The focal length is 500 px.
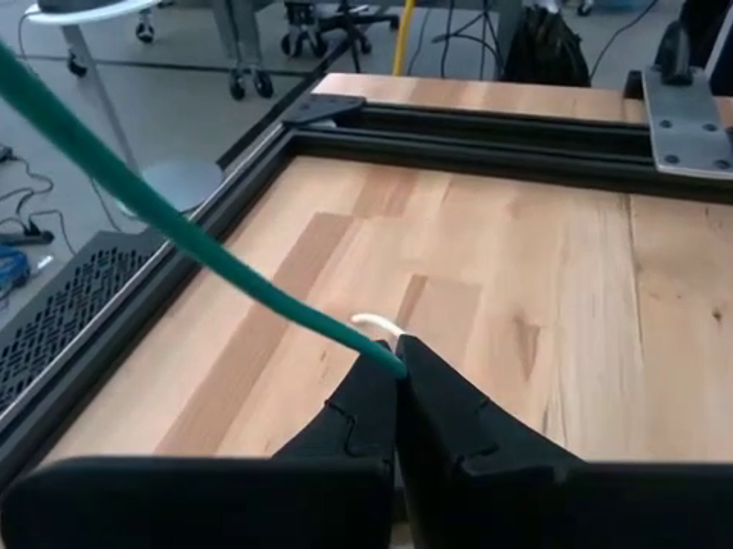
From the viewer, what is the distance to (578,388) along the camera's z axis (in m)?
0.25

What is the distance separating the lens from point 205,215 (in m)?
0.35

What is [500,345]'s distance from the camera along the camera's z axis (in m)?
0.27

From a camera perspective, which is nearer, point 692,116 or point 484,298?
point 484,298

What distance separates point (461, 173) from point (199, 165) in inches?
67.38

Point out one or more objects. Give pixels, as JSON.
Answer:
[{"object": "teal cord", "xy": [382, 351]}]

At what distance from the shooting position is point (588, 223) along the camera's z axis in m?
0.34

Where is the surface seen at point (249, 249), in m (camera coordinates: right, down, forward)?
(-0.082, -0.017, 0.343)

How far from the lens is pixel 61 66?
2875 mm

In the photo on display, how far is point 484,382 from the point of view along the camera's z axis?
254 millimetres

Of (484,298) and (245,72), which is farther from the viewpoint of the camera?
(245,72)

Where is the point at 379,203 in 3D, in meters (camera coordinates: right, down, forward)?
(0.009, -0.053, 0.375)

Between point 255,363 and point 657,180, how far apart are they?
30.1cm

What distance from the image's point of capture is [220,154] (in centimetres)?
199.1

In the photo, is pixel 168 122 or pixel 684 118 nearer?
pixel 684 118

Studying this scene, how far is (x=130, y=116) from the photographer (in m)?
2.33

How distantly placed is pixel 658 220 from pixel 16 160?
8.122ft

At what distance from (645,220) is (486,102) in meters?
0.19
